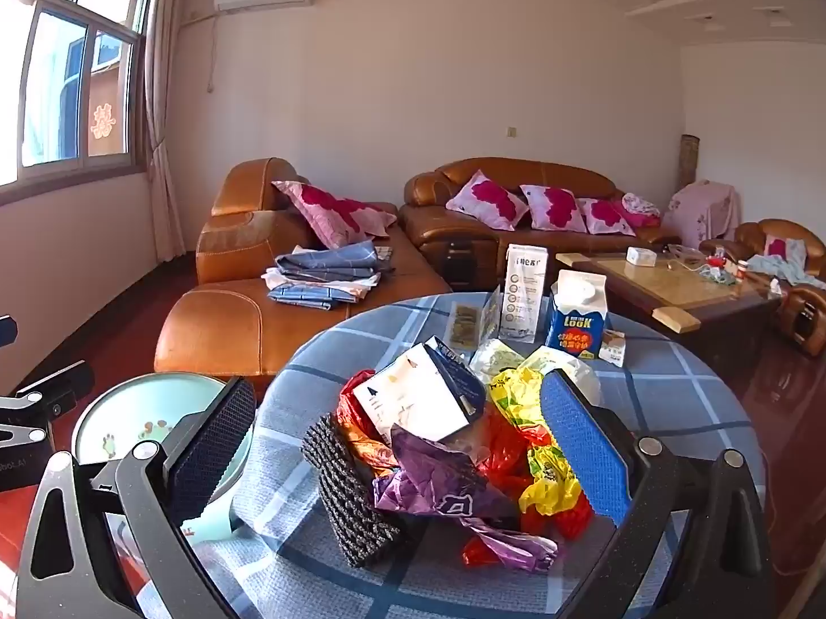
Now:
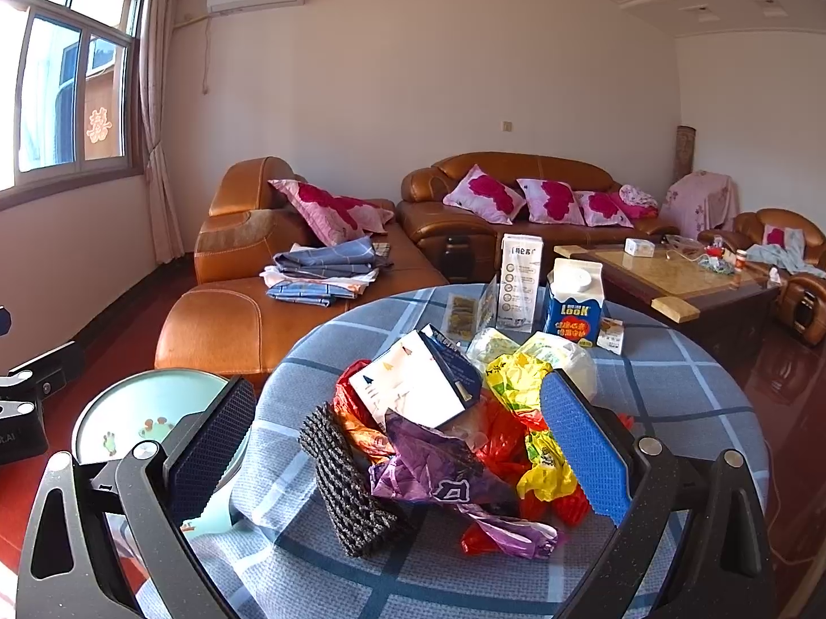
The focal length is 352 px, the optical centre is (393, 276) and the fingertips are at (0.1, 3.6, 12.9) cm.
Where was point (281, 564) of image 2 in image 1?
[283, 573]
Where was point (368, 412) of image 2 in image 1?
[372, 423]
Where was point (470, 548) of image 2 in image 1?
[471, 560]
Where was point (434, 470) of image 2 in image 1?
[438, 485]
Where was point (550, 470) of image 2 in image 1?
[552, 485]
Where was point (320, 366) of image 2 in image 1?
[323, 373]
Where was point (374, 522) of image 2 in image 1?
[377, 534]
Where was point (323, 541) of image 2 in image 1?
[325, 551]
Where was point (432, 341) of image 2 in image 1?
[437, 354]
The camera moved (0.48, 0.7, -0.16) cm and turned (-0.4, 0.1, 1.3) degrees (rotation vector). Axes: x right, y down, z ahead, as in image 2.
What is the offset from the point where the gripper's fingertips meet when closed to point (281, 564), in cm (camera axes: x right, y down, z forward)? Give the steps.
In image 1: (283, 573)
Lens distortion: too large to triangulate
Depth by eye ≈ 15.2 cm
Right of the camera ≈ -6.9 cm
Down from the camera ≈ 17.5 cm
Offset = (right, down, depth) - fingertips = (-6.9, 17.5, 15.2) - (0.1, 3.6, 12.9) = (-7.0, 13.9, 2.3) cm
Is that point where the fingertips would close? no
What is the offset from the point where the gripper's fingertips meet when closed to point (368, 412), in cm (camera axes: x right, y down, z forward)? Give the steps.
In image 1: (372, 423)
Lens distortion: small
With the camera's turn undone = (372, 423) rotated by (0.4, -0.1, -1.3) degrees = (375, 421)
Disparity in y = 421 - 412 = 9 px, too small to triangulate
Depth by eye ≈ 25.9 cm
Right of the camera ≈ -2.0 cm
Down from the camera ≈ 10.5 cm
Offset = (right, down, depth) - fingertips = (-2.0, 10.5, 25.9) - (0.1, 3.6, 12.9) = (-2.1, 6.9, 13.0) cm
Is that point where the fingertips would close? no
